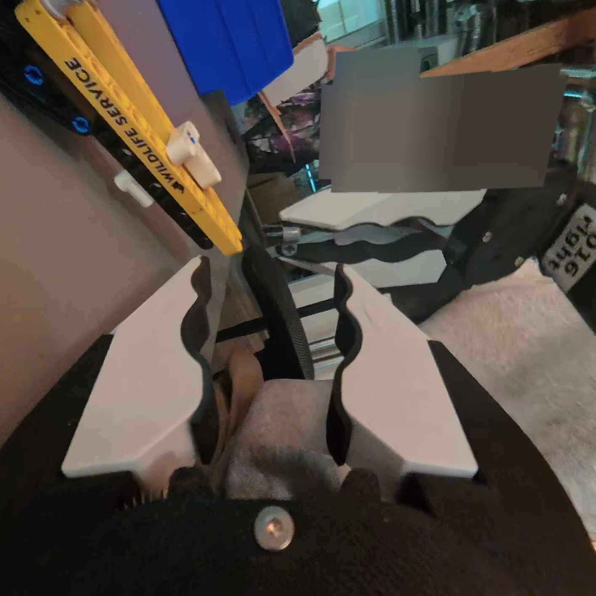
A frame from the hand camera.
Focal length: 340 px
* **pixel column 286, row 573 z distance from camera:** 2 in
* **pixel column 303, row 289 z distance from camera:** 130 in
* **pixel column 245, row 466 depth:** 8 in
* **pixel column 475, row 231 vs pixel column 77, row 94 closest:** pixel column 77, row 94
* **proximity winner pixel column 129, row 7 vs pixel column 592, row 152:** pixel column 129, row 7
